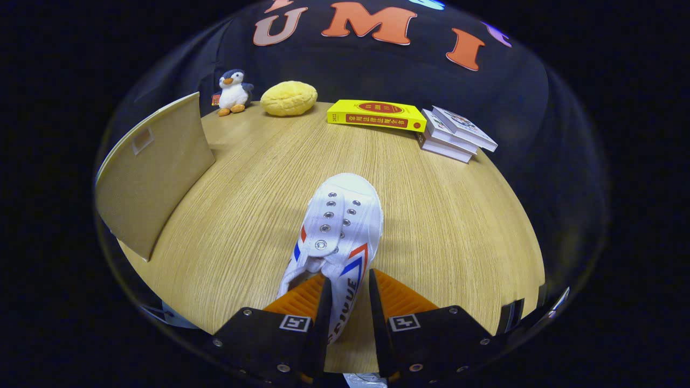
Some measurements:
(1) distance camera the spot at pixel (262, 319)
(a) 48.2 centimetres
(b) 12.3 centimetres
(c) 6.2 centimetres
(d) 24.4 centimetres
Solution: c
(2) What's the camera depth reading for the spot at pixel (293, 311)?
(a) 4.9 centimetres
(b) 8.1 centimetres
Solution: b
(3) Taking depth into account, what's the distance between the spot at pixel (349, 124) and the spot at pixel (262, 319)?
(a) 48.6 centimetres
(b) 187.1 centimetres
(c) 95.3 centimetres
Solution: a
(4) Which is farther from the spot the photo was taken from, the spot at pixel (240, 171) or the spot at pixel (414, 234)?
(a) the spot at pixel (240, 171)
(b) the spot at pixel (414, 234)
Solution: a
